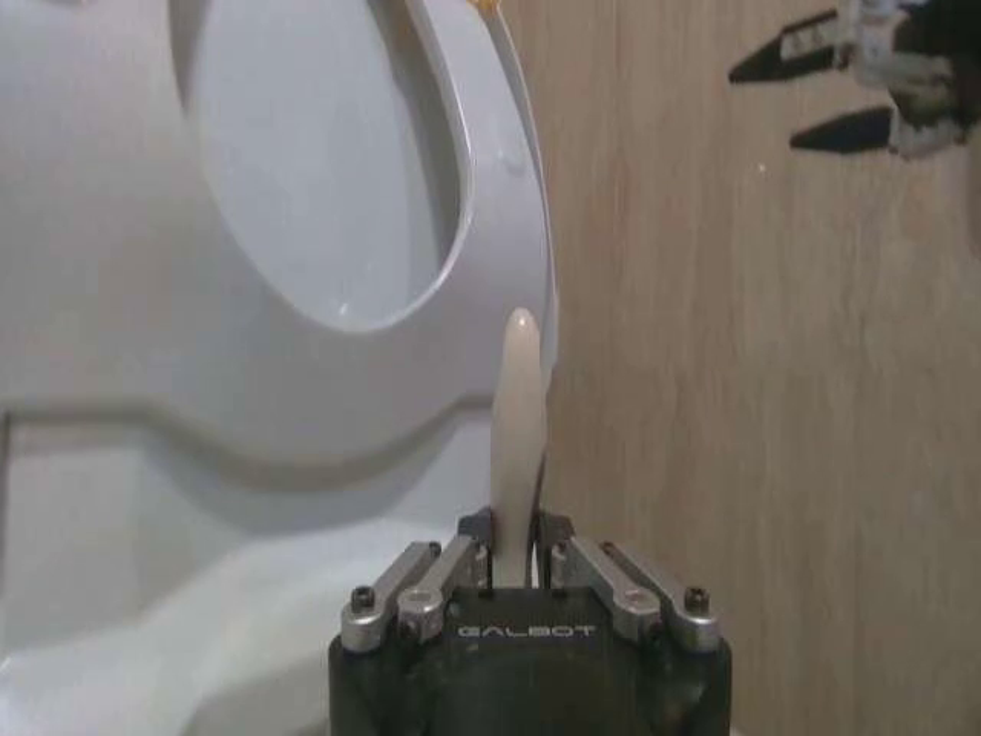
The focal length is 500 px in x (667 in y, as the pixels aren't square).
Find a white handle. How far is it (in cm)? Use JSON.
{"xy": [521, 399], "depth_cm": 20.1}
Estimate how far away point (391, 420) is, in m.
0.339
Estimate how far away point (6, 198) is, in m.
0.207
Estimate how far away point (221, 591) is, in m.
0.279
